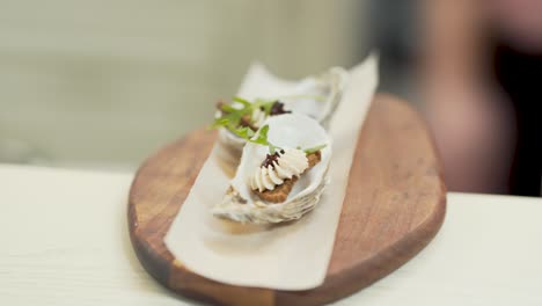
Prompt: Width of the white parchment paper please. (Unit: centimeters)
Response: 8.5

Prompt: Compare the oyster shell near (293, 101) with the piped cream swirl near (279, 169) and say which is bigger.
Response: oyster shell

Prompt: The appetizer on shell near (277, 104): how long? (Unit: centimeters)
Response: 9.8

